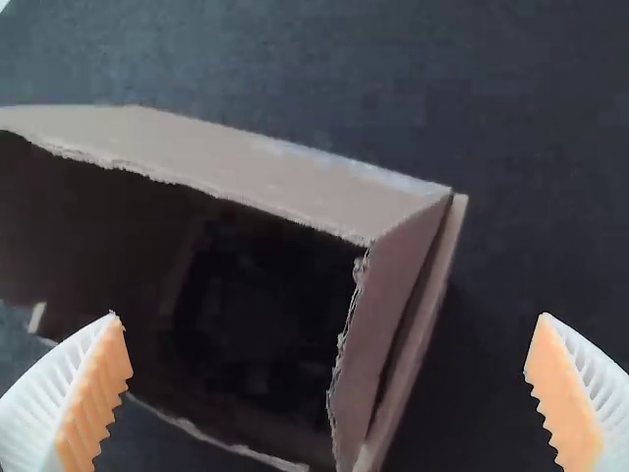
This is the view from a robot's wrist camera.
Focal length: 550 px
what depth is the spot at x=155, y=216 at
The camera is 29.1 cm from the spot at x=155, y=216.
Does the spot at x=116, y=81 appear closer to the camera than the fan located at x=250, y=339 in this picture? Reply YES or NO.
NO
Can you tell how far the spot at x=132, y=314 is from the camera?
Looks like 29.1 cm.
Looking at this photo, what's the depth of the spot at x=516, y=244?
Roughly 29.4 cm from the viewpoint.
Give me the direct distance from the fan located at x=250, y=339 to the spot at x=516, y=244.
Roughly 15.8 cm in a straight line.
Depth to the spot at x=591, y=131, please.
It's roughly 30.9 cm from the lens.
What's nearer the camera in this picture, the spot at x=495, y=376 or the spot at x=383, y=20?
The spot at x=495, y=376, by the look of it.
